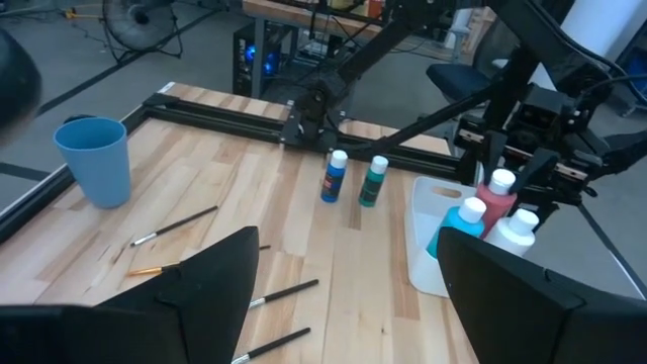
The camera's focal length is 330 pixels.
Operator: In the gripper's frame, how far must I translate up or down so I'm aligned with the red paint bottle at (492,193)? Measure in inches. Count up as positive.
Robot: -4.0
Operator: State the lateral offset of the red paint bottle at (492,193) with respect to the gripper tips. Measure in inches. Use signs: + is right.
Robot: 8.3
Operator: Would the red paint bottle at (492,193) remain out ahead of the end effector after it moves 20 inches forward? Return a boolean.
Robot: false
